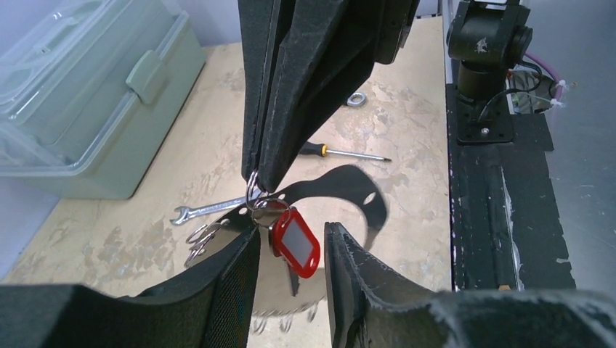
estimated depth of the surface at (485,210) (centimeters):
38
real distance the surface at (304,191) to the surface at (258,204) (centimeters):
32
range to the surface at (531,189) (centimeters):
37
